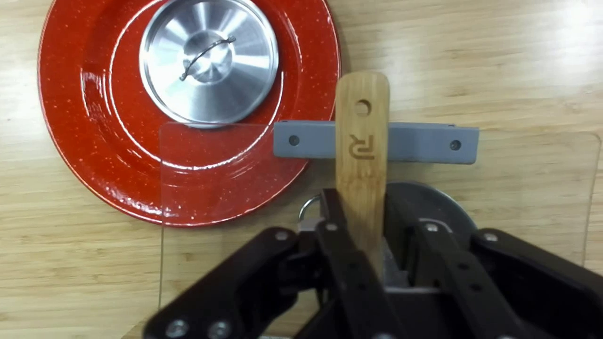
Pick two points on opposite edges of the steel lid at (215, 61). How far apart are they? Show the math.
Actual span ≈ 12.1 cm
Edges: (139, 61), (278, 61)
Span in pixels = 278 − 139 = 139 px
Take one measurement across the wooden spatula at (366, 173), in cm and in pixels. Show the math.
Actual span ≈ 2.3 cm
Edges: (336, 173), (386, 174)
Span in pixels = √((386 − 336)² + (174 − 173)²) = 50 px
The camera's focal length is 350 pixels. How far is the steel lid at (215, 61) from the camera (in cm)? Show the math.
Distance from the camera = focal length × actual span ÷ span in pixels = 350 × 12.1 ÷ 139 = 30.5 cm
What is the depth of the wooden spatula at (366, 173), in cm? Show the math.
Distance from the camera = focal length × actual span ÷ span in pixels = 350 × 2.3 ÷ 50 = 16.1 cm
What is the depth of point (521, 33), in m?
0.285
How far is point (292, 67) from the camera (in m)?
0.296
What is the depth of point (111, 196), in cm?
28.8
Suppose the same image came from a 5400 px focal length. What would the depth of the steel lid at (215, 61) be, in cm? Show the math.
Distance from the camera = focal length × actual span ÷ span in pixels = 5400 × 12.1 ÷ 139 = 470.1 cm
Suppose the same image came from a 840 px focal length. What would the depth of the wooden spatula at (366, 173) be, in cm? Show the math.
Distance from the camera = focal length × actual span ÷ span in pixels = 840 × 2.3 ÷ 50 = 38.6 cm
